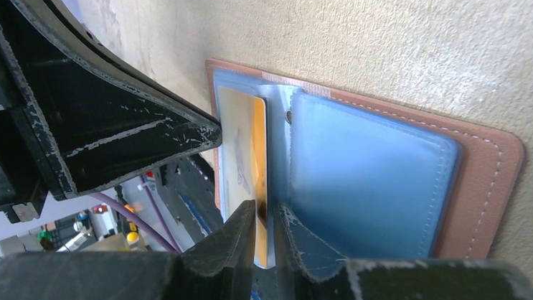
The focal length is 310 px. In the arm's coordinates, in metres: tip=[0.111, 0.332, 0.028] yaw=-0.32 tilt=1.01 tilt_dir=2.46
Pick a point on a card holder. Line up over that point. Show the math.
Card holder: pixel (374, 166)
Going straight down, the gripper lands at: (289, 198)
Offset right in the picture ≈ 0.045 m
Offset up in the picture ≈ 0.042 m
Picture right, in the arm's axes = (cos(yaw), sin(yaw)) = (cos(-0.32), sin(-0.32)) = (0.949, -0.315)
Picture up, in the arm's axes = (-sin(yaw), cos(yaw)) = (0.315, 0.949)
Move = offset right × picture right + offset up × picture up = 0.045 × (0.949, -0.315) + 0.042 × (0.315, 0.949) = (0.056, 0.026) m
Goal = tip + move = (0.111, 0.332) + (0.056, 0.026) = (0.167, 0.358) m
Length of the move = √(0.056² + 0.026²) = 0.062 m
Lined up before moving (within 0.02 m)? 0.062 ≥ 0.02, so no
